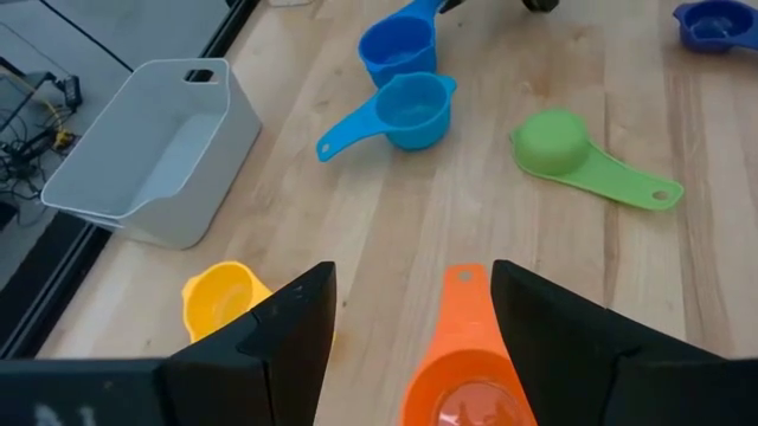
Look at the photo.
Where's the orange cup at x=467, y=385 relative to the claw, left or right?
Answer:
Looks like right.
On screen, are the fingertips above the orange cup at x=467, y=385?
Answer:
Yes.
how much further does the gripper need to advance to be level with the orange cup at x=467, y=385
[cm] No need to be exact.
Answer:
The orange cup at x=467, y=385 is 10cm ahead.
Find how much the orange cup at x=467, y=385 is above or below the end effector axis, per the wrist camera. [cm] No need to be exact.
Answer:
You need 13cm down.
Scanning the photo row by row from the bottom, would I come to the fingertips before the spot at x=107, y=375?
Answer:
No.
